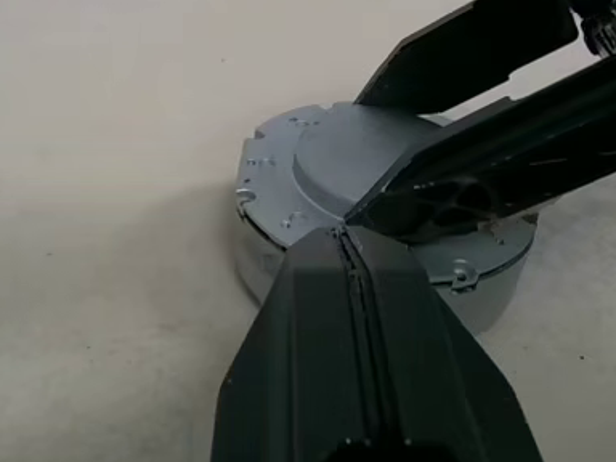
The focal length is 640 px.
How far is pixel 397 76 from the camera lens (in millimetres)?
203

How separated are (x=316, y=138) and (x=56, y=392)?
4.06 inches

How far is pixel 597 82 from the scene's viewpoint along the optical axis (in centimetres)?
13.0

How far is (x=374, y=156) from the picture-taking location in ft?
0.62

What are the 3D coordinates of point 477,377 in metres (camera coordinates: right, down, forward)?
(0.017, 0.015, 0.067)

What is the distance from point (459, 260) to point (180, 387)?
8.0 cm

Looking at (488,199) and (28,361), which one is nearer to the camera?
(488,199)

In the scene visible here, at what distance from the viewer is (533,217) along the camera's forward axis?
0.18 meters

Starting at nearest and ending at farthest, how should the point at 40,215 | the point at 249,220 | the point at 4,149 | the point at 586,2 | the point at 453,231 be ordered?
the point at 586,2
the point at 453,231
the point at 249,220
the point at 40,215
the point at 4,149

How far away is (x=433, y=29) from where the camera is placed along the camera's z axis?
192 mm

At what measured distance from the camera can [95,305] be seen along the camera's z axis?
187mm

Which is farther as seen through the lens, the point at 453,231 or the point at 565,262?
the point at 565,262

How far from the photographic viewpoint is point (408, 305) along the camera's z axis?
0.07m

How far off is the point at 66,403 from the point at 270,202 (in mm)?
76

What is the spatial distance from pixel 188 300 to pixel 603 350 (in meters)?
0.12

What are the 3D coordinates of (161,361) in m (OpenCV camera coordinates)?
(-0.040, 0.036, 0.174)

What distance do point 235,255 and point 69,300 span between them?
5.1 cm

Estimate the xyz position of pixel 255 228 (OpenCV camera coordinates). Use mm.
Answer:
(-15, -1, 176)

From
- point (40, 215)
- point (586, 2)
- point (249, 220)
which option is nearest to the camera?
point (586, 2)

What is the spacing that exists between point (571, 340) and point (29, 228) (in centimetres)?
17.8

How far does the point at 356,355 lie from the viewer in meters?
0.07

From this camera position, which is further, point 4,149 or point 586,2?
point 4,149

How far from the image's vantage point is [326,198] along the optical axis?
0.575ft
